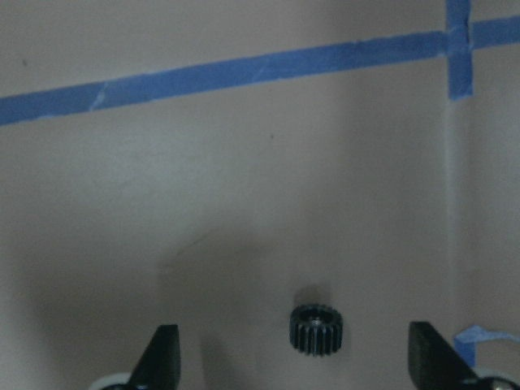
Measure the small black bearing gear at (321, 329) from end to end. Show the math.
Physical span ≈ 2.1 cm
Opposite edges: (290, 328), (341, 331)
Span in the image = √((341 − 290)² + (331 − 328)²) = 51 px
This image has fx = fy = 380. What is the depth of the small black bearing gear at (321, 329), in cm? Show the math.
Distance = focal length × physical span ÷ span in the image = 380 × 2.1 ÷ 51 = 15.6 cm
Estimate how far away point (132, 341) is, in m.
0.165
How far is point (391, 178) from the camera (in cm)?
15.6
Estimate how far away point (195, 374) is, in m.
0.170
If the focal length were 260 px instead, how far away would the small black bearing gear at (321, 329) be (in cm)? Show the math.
Distance = focal length × physical span ÷ span in the image = 260 × 2.1 ÷ 51 = 10.7 cm
